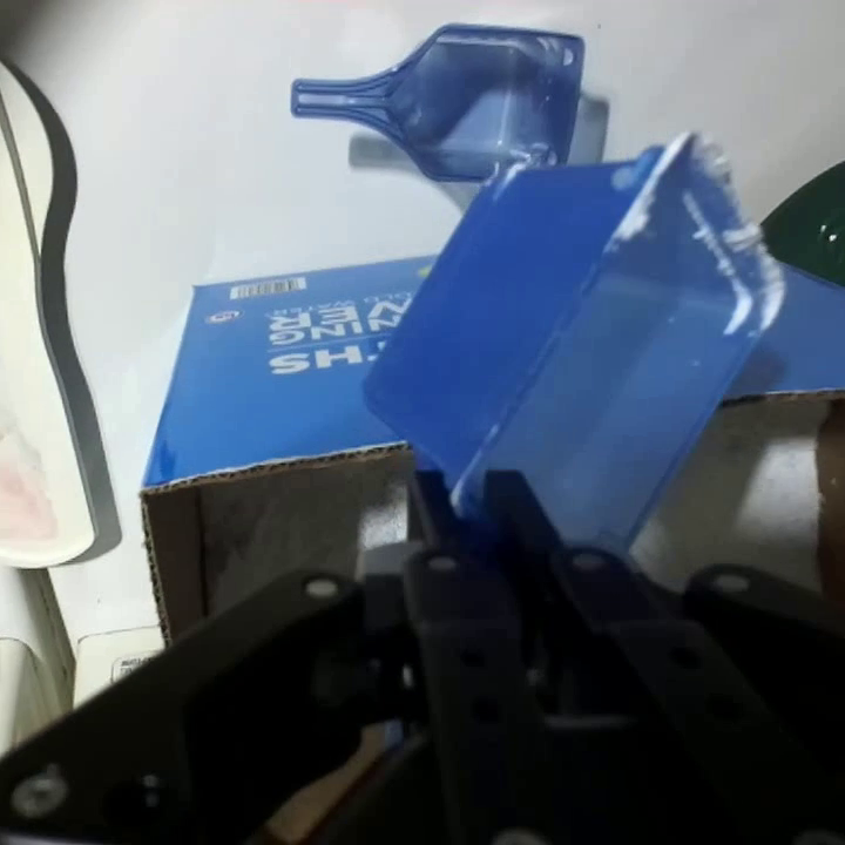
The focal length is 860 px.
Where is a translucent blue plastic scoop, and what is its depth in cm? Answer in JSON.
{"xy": [474, 101], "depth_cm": 45.0}
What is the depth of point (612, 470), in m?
0.180
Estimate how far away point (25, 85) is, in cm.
43.0
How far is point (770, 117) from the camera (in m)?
0.463
